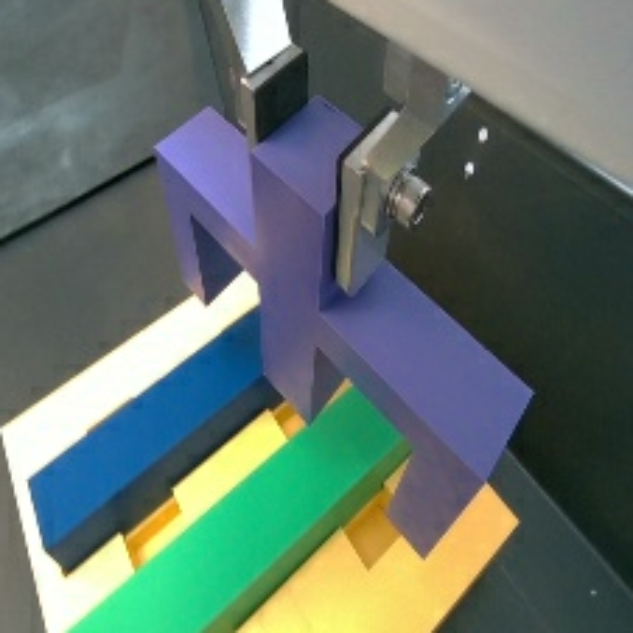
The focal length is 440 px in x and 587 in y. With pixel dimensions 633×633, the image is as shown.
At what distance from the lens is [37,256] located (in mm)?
428

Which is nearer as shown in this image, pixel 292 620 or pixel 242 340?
pixel 292 620

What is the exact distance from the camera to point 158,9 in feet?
1.658

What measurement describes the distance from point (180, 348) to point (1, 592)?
167mm

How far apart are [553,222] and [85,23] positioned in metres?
0.495

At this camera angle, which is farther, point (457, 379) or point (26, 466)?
point (26, 466)

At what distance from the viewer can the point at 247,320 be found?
11.14 inches

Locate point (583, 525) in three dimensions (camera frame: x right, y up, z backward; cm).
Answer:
(17.4, -10.2, -29.2)

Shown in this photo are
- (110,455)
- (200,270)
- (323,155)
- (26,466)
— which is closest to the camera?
(323,155)

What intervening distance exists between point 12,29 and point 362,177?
1.684 ft

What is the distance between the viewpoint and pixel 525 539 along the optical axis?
0.962 feet

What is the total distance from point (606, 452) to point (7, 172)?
555 mm

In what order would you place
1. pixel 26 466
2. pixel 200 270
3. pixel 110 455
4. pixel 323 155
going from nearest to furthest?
pixel 323 155, pixel 200 270, pixel 110 455, pixel 26 466

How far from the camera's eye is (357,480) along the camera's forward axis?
23.0cm

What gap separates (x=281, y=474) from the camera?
0.231 m

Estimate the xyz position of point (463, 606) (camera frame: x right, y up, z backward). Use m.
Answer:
(0.091, -0.135, -0.273)

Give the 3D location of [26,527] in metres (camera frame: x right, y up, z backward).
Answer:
(-0.169, -0.093, -0.243)

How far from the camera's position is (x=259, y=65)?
0.427 feet

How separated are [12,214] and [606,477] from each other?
0.545 metres

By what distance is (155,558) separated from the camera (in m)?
0.209

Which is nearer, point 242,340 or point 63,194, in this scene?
point 242,340

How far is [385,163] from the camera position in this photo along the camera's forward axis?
0.370 ft

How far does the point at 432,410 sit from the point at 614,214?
173 millimetres
